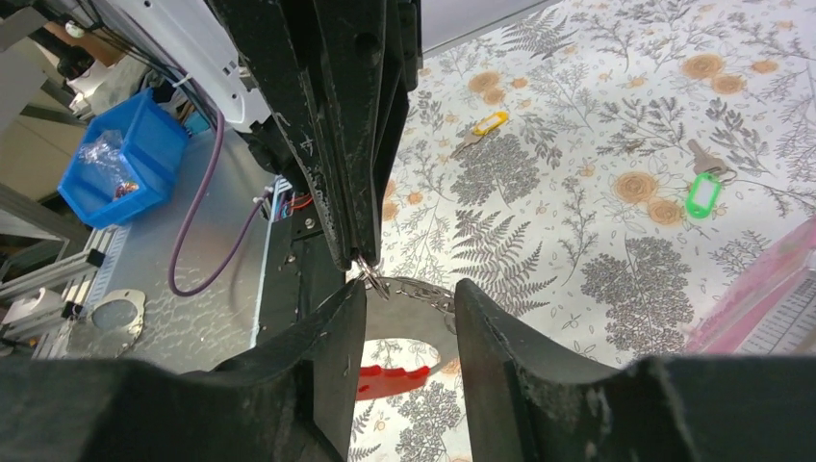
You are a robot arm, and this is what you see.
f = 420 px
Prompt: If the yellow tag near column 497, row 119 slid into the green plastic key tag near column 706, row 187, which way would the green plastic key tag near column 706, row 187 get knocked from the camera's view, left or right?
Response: right

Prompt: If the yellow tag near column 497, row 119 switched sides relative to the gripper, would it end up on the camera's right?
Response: no

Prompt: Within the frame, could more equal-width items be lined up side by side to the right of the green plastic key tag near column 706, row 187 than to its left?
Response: no

